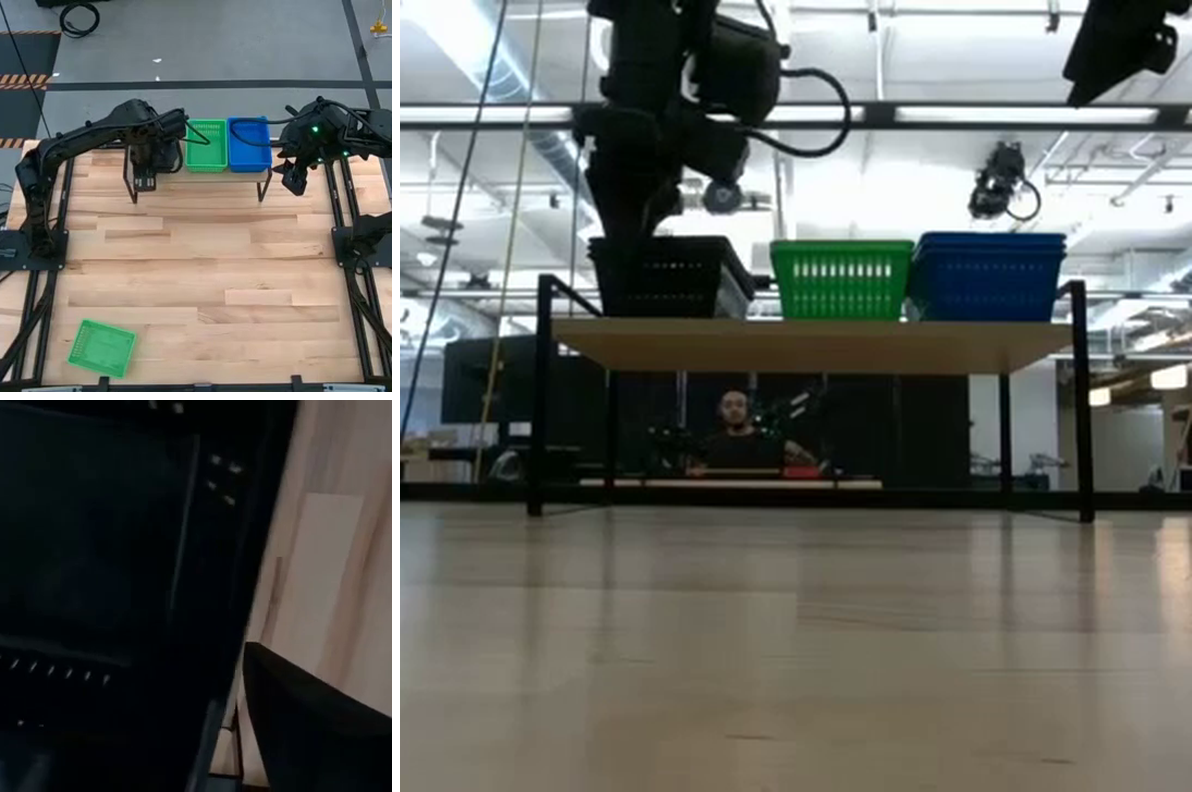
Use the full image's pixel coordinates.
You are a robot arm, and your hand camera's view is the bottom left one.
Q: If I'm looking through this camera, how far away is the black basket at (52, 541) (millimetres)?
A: 207 millimeters.
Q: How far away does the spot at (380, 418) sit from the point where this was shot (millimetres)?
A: 237 millimeters.
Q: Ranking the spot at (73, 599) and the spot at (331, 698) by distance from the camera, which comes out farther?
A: The spot at (73, 599).
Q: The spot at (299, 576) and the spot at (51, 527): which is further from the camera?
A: The spot at (299, 576).
